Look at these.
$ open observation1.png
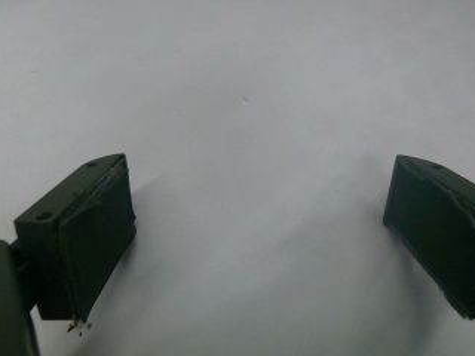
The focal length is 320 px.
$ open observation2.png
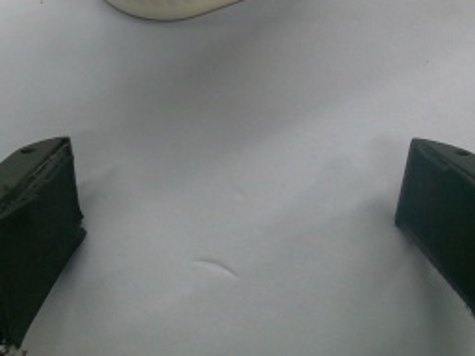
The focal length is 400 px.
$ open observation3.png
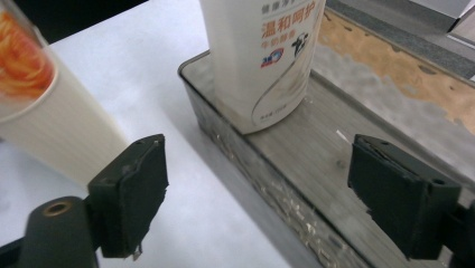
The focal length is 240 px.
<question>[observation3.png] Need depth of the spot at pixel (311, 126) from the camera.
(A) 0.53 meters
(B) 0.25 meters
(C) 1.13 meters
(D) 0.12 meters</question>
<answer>(B)</answer>
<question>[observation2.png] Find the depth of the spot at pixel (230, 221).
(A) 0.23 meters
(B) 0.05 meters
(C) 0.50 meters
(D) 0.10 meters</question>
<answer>(D)</answer>
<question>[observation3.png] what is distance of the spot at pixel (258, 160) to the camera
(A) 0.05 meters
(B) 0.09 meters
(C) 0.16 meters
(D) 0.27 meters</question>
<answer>(C)</answer>
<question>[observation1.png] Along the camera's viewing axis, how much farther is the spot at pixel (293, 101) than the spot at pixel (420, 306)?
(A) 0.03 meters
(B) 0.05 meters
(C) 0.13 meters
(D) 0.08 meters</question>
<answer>(A)</answer>
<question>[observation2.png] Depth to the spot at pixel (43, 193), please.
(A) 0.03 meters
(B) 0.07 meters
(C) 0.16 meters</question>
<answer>(B)</answer>
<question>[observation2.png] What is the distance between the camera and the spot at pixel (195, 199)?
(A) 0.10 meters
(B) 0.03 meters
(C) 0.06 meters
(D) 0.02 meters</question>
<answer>(A)</answer>
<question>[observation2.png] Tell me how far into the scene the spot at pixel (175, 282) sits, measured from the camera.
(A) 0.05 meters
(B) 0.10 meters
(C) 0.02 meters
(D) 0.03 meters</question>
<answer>(B)</answer>
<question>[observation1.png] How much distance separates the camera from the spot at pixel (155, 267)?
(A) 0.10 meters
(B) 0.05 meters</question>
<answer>(A)</answer>
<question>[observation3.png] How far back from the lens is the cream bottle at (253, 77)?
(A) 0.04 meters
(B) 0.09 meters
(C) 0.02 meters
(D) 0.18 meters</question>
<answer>(D)</answer>
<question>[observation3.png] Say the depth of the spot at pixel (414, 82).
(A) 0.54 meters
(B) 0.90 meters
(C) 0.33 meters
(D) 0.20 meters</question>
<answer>(D)</answer>
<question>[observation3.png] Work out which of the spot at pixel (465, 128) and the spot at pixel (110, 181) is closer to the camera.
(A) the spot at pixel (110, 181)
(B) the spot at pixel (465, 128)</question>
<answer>(A)</answer>
